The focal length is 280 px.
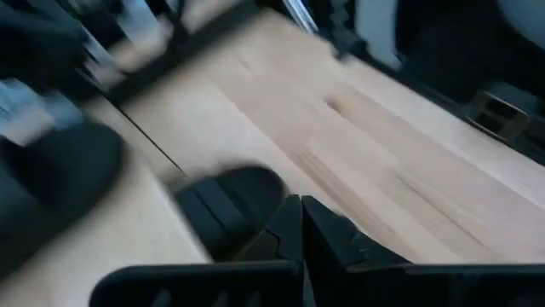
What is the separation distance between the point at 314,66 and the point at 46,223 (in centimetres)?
35.6

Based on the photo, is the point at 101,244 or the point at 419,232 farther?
the point at 419,232

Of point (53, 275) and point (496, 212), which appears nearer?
point (53, 275)

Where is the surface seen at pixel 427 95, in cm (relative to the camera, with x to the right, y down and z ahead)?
(19.2, -7.6, 34.3)

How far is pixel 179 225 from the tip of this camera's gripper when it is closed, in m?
0.093

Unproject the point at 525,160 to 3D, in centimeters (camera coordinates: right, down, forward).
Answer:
(25.9, 0.4, 28.1)

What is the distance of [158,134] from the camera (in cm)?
39.9

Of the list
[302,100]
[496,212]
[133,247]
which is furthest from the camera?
[302,100]

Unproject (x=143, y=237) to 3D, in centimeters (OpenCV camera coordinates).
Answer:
(-8.0, 5.0, 16.8)

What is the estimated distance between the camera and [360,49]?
1.328ft

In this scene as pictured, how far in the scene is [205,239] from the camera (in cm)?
25.4

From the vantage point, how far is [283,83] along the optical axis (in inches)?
15.83

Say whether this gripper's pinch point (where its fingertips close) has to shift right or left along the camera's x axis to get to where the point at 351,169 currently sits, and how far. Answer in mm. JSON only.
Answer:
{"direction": "right", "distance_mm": 78}

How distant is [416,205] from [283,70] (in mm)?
259

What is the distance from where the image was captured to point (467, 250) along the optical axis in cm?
25.6

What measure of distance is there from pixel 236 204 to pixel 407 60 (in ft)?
0.989

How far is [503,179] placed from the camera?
278mm

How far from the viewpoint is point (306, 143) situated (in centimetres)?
34.6

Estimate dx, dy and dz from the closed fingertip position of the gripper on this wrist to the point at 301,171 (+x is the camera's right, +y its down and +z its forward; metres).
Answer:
(0.022, -0.001, 0.219)

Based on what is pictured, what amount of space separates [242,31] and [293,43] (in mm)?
102

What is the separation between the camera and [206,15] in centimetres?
49.5

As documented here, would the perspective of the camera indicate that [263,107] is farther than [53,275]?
Yes

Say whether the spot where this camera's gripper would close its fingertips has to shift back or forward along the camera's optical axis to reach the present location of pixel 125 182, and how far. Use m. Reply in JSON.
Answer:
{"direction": "forward", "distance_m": 0.079}

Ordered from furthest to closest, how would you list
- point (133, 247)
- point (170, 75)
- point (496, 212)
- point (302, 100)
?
point (170, 75), point (302, 100), point (496, 212), point (133, 247)

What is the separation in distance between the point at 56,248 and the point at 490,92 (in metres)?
0.416

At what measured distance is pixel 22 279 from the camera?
0.554ft

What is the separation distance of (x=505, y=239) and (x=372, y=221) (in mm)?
118
